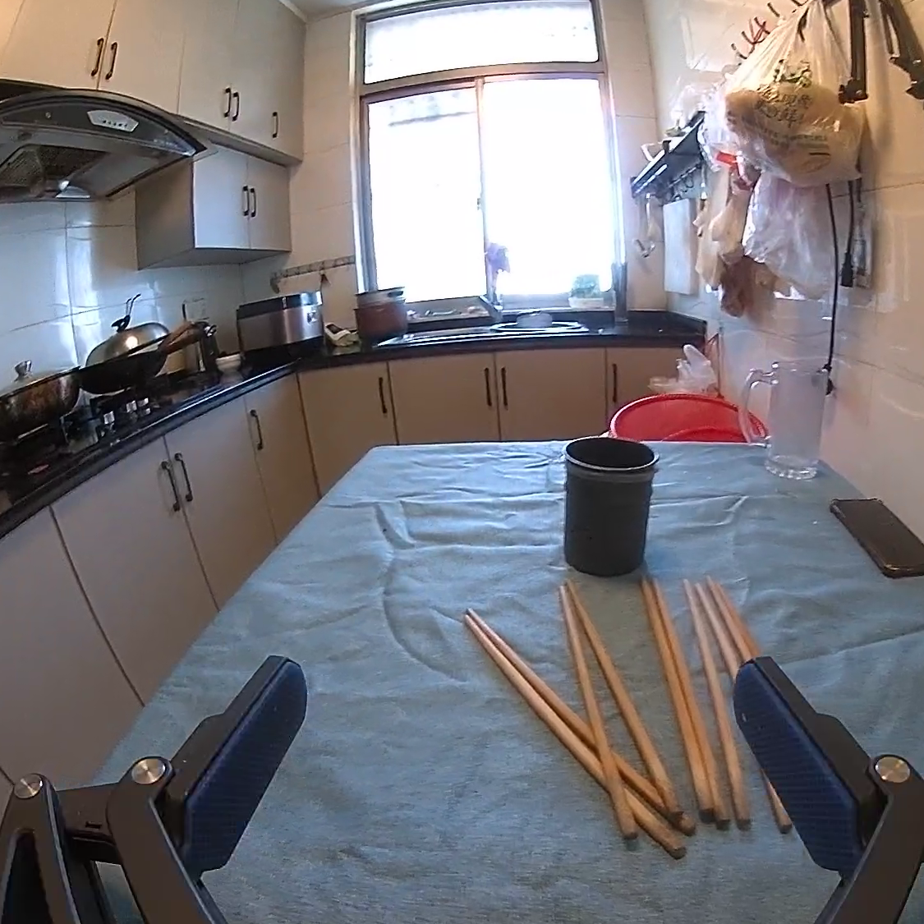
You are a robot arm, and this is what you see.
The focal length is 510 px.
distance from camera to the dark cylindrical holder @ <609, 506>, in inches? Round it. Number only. 16
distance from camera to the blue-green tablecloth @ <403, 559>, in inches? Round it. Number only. 18
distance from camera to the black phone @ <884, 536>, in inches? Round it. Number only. 17
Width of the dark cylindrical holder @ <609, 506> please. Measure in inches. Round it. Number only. 3
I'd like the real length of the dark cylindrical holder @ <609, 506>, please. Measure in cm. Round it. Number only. 12
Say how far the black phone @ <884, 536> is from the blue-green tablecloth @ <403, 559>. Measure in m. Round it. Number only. 0.50
